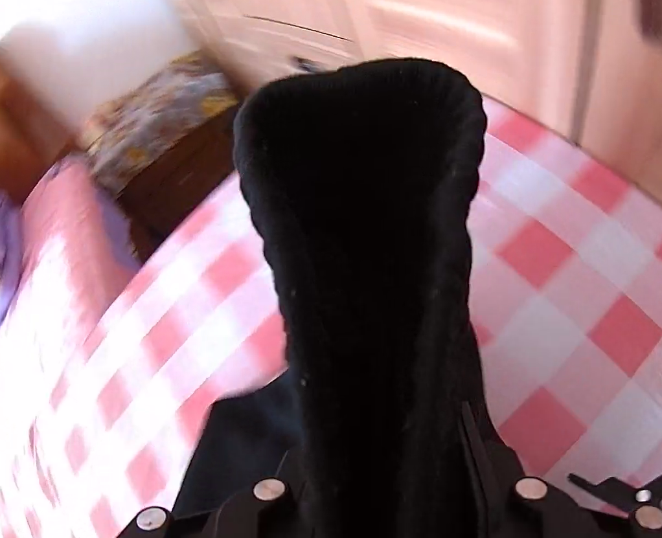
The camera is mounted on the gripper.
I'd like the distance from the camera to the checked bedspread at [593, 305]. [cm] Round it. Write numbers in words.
Twenty-eight centimetres.
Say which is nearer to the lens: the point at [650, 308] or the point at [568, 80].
The point at [650, 308].
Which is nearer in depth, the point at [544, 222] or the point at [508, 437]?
The point at [508, 437].
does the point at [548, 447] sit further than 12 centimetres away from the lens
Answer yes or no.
Yes.
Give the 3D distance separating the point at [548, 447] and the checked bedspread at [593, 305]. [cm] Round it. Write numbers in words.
Thirteen centimetres.
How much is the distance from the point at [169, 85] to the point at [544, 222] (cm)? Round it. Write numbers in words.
One hundred forty-four centimetres.
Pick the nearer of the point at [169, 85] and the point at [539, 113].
The point at [539, 113].
